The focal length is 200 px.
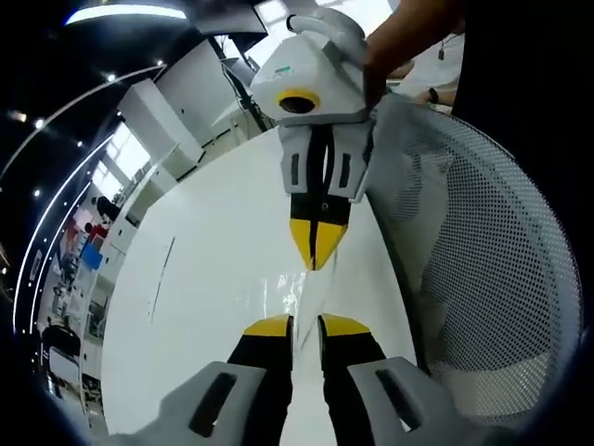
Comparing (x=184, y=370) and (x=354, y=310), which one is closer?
(x=354, y=310)

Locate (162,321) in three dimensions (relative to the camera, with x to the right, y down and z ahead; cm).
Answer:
(-35.1, 24.2, 35.7)

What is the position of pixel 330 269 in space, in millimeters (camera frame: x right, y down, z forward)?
(41, 66, 279)

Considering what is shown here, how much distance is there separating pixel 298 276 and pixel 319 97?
0.25m

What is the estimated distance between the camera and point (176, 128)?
3.01 metres

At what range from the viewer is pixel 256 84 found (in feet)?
0.31

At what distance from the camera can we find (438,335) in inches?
6.51

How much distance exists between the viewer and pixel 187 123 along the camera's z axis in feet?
11.73

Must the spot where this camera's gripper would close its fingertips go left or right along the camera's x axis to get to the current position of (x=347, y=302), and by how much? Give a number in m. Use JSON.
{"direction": "right", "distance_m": 0.061}

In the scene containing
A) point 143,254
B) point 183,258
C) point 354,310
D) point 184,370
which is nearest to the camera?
point 354,310

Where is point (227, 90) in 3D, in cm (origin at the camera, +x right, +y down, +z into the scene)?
(-158.1, -282.4, 323.9)

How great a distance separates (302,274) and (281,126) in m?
0.21

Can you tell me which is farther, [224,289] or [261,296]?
[224,289]

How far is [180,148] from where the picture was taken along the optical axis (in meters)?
3.00

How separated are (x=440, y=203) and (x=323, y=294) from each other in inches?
7.66

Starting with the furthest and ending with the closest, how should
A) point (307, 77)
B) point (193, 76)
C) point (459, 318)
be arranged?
point (193, 76) → point (459, 318) → point (307, 77)

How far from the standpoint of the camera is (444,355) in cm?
14.7

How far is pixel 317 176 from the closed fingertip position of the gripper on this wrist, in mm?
106

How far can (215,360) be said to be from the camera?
0.25 m

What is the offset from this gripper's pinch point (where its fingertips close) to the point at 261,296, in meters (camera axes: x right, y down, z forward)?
(-0.064, 0.067, 0.175)

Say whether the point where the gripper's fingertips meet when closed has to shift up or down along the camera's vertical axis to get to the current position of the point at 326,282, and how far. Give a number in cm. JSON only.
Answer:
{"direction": "down", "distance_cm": 3.2}

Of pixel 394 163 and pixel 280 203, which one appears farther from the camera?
pixel 280 203

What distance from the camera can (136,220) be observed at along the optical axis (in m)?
2.19

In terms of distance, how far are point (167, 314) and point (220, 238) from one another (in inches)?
9.69

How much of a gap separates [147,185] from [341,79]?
3059 mm

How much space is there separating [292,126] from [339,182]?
6.3cm

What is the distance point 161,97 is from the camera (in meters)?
2.61
